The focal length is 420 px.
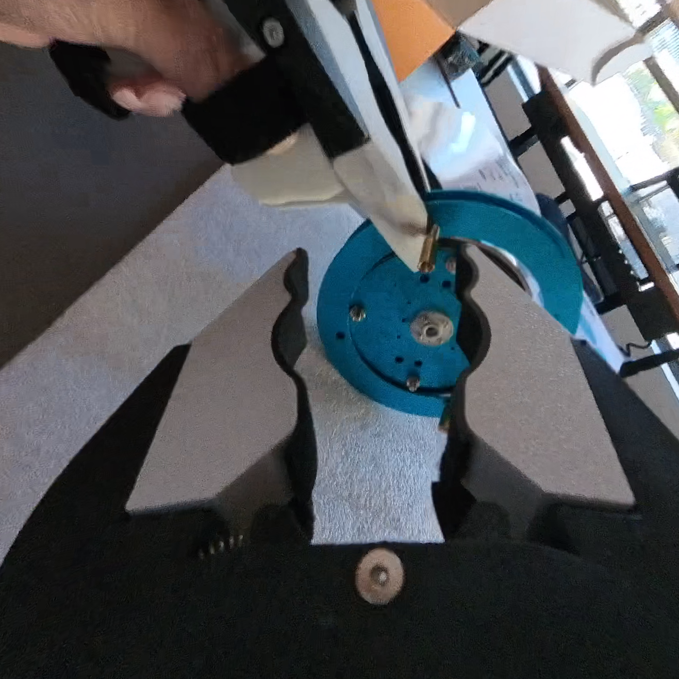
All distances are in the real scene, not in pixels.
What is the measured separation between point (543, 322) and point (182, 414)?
79mm

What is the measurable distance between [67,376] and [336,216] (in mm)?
174

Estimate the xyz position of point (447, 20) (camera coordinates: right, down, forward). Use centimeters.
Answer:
(11.0, -32.3, 37.0)

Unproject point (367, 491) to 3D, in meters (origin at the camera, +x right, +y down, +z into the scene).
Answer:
(0.015, 0.068, 0.204)

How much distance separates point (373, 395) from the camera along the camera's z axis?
223 mm

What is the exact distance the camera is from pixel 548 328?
9.2 centimetres

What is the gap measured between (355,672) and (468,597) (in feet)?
0.047

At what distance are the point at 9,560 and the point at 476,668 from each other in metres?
0.061

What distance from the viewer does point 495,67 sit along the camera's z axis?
6.481 feet

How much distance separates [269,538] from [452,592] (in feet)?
0.083

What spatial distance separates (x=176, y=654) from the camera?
5.1 centimetres

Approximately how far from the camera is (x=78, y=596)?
0.200 feet

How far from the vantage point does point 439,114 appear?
463 mm

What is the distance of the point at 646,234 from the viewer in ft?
3.602

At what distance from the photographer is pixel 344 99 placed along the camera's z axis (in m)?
0.108

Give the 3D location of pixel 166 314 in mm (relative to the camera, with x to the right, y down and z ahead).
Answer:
(-66, -12, 171)

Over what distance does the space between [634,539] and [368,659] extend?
0.039m

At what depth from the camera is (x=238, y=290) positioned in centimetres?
19.7
